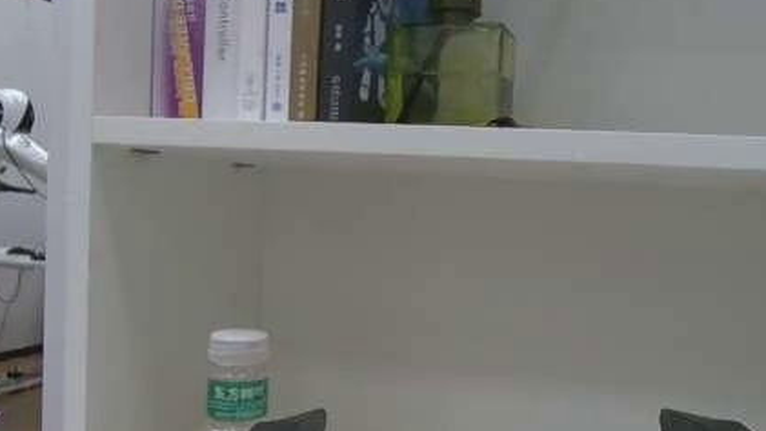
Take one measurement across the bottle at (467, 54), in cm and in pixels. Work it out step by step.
Real size: about 9.3 cm
Endpoints: (390, 51), (514, 57)
Size in pixels = sqrt((514 - 390)^2 + (57 - 51)^2) = 124 px
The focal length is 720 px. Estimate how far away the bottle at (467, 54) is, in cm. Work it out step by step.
Depth = focal length * real size / size in pixels = 720 * 9.3 / 124 = 54.0 cm
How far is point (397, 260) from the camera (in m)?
0.675
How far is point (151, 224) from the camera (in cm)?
53.6
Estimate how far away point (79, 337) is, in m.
0.477
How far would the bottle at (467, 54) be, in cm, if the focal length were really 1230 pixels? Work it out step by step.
Depth = focal length * real size / size in pixels = 1230 * 9.3 / 124 = 92.2 cm
